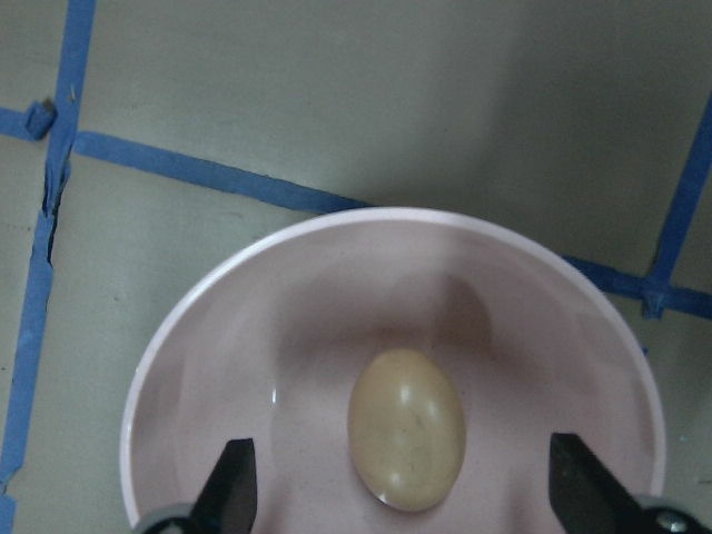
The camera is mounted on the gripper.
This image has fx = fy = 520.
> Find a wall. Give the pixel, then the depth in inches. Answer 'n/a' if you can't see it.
n/a
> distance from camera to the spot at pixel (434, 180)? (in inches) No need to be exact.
8 inches.
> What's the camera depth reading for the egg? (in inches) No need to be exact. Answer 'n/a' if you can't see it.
7 inches.
